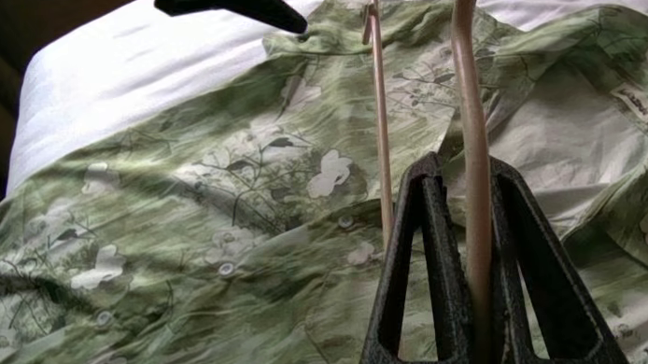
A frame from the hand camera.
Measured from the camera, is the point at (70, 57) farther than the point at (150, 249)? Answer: Yes
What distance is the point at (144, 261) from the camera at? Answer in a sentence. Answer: I'd say 54.3 centimetres.
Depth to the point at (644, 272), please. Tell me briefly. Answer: 36.7 centimetres or so.
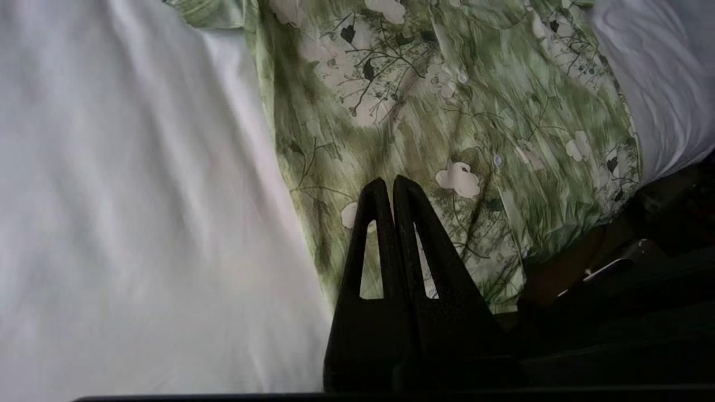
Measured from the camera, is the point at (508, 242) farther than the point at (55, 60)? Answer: Yes
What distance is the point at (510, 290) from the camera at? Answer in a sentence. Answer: I'd say 42.2 centimetres.
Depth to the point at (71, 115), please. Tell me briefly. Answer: 28.1 centimetres or so.
